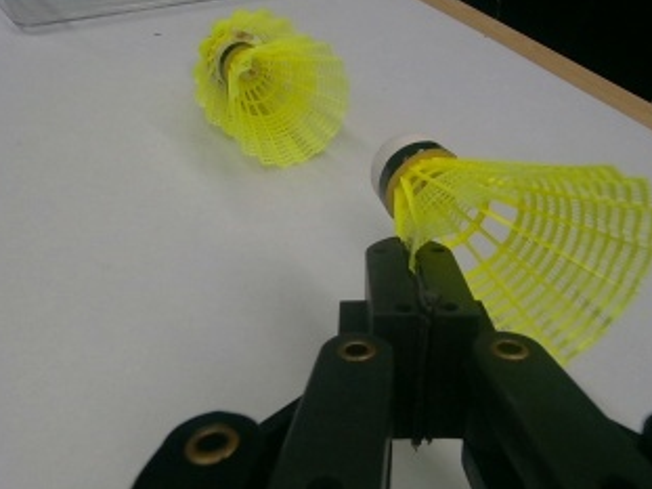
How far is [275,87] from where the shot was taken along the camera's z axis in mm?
258

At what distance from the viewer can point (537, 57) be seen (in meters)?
0.423

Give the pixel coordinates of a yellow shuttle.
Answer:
(520, 231)

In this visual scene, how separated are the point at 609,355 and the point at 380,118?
0.600 feet

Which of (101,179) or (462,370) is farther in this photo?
(101,179)

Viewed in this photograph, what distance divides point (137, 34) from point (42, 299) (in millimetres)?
209

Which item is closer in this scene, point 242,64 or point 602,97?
point 242,64

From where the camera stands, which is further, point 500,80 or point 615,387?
point 500,80

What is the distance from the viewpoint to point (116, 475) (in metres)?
0.142

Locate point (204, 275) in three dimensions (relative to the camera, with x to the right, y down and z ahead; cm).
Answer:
(-4.9, 1.3, 19.2)

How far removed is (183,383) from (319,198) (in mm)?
109

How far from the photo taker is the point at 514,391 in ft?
0.198

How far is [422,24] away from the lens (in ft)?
1.270

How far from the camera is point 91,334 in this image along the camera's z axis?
0.170 meters

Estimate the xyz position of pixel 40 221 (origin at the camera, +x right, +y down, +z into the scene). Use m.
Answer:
(-0.119, -0.010, 0.202)

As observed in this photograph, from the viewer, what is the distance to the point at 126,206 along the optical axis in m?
0.212

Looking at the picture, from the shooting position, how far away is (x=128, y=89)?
271 millimetres

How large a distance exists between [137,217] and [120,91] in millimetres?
102
